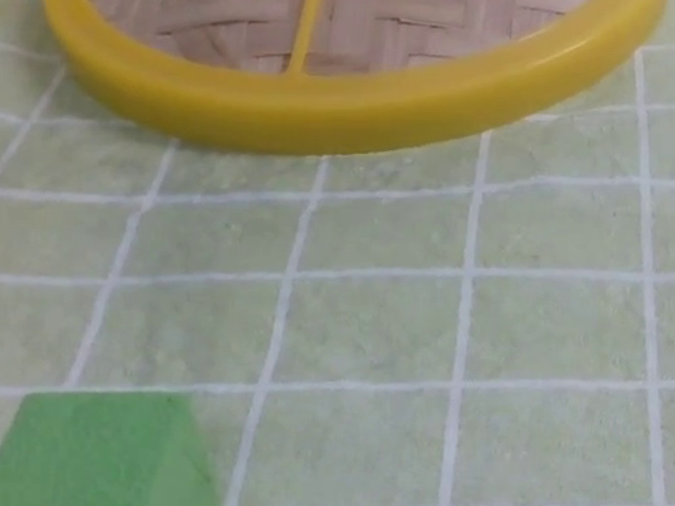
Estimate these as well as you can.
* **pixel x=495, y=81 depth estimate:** 15 inches
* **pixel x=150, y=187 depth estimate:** 15 inches
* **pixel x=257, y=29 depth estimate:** 16 inches
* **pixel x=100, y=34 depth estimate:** 17 inches
